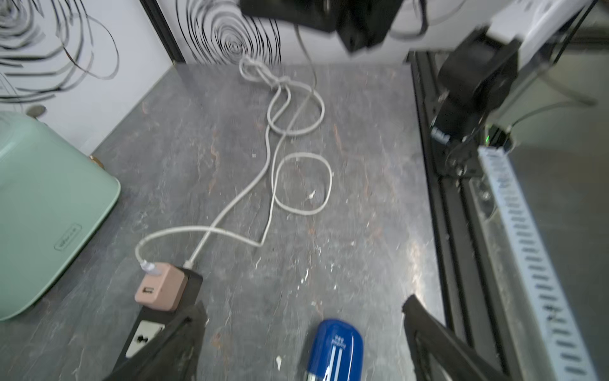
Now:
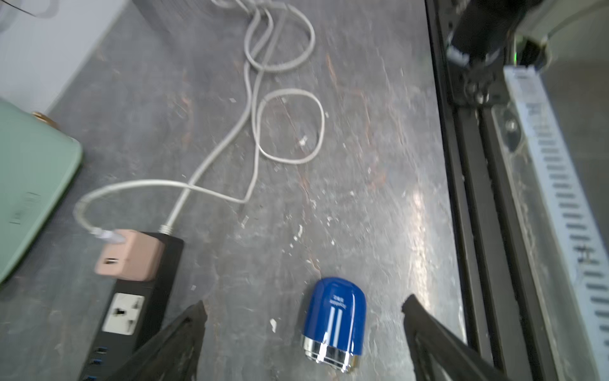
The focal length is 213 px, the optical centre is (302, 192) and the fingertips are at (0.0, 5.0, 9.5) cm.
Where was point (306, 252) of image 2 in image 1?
[311, 295]
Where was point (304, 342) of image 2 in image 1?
[307, 378]
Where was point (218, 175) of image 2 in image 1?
[237, 219]
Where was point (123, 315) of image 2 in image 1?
[146, 342]
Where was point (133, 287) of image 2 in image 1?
[157, 316]
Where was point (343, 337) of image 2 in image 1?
[343, 375]
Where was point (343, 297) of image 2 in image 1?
[343, 337]
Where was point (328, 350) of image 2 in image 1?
out of view
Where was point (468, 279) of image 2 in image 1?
[454, 329]
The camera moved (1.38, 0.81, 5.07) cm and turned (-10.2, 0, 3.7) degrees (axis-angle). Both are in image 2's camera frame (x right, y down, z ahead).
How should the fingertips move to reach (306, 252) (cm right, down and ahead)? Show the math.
Same point in image 1: (311, 295)
Lens distortion: small
Corrected for the turn = (311, 295) rotated by (10.2, 0, -3.7) degrees = (315, 251)
Shift in x = 315 − 306 = 9 px, too small to triangulate
Depth ≈ 25.1 cm
Right of the camera ≈ 0.4 cm
Down from the camera ≈ 6.6 cm
Offset = (right, down, depth) − fingertips = (0.4, 6.6, 25.1) − (0.0, 5.0, 9.5) = (0.4, 1.6, 15.6) cm
Between the fingers? no
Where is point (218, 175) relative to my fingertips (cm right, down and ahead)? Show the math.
Same point in image 1: (237, 219)
Lens distortion: small
Corrected for the turn = (237, 219) rotated by (10.2, 0, -3.7) degrees = (238, 185)
Shift in x = 238 − 218 = 20 px
Pixels from centre = 238 − 302 = -64 px
Depth = (focal length × move right − pixels from centre × move ahead) ÷ shift = (213 × 1.38 − (-64) × 5.07) ÷ 20 = (293.94 − (-324.48)) ÷ 20 = 618.42 ÷ 20 = 30.9 cm
Right of the camera ≈ -12.2 cm
Down from the camera ≈ -2.3 cm
Offset = (right, down, depth) − fingertips = (-12.2, -2.3, 30.9) − (0.0, 5.0, 9.5) = (-12.2, -7.3, 21.4) cm
Between the fingers? no
